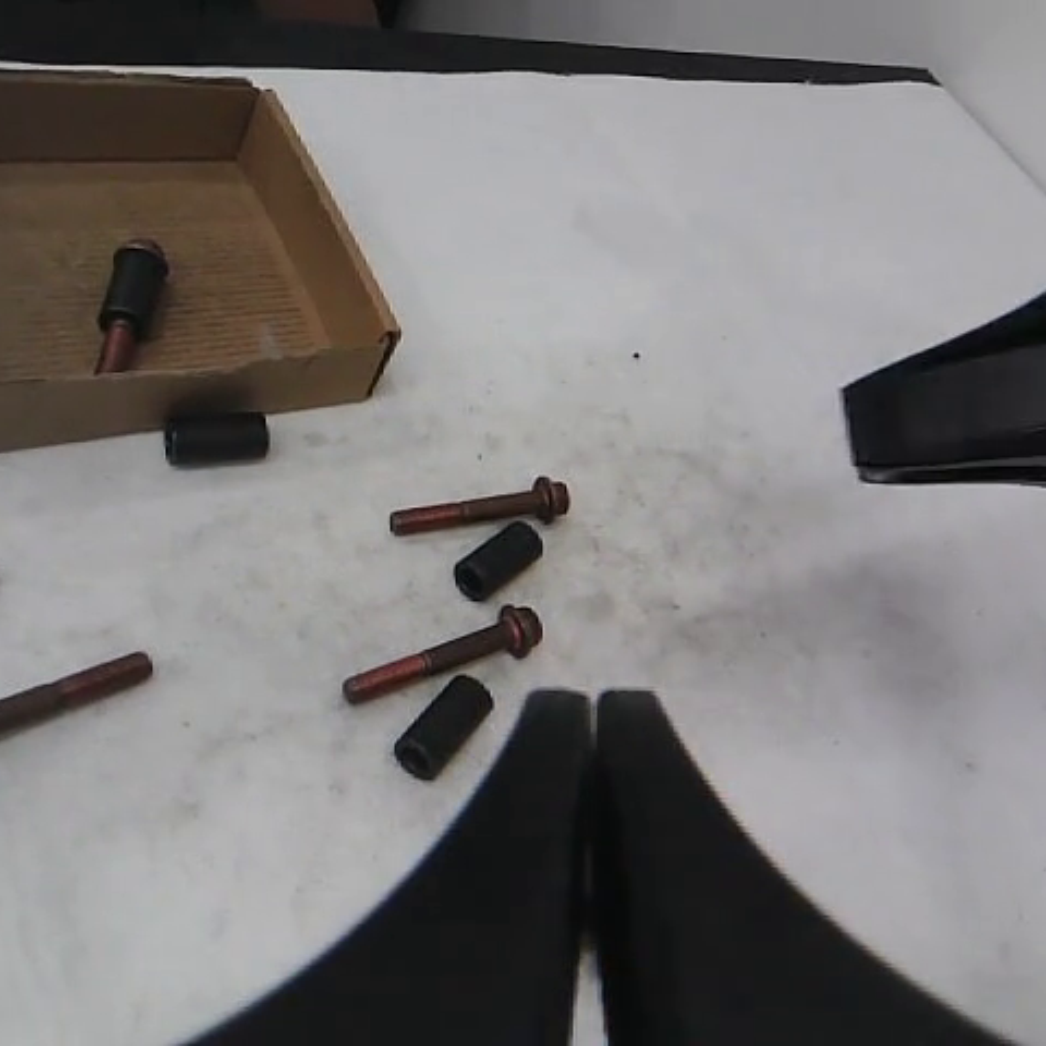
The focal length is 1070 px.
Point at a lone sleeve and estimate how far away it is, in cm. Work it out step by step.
Location: (219, 443)
Edges: (164, 443), (268, 437)
Size in pixels = √((268 - 164)² + (443 - 437)²) = 104 px
Real size ≈ 3.6 cm
Distance = focal length × real size / size in pixels = 1070 × 3.6 / 104 = 37.0 cm
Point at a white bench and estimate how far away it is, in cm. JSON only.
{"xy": [820, 657], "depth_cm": 45.7}
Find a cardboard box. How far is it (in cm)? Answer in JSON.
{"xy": [177, 393], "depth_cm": 38.4}
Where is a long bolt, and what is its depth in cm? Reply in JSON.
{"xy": [18, 713], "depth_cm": 31.4}
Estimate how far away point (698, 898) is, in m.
0.08
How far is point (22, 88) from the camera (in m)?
0.43
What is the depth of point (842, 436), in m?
0.55
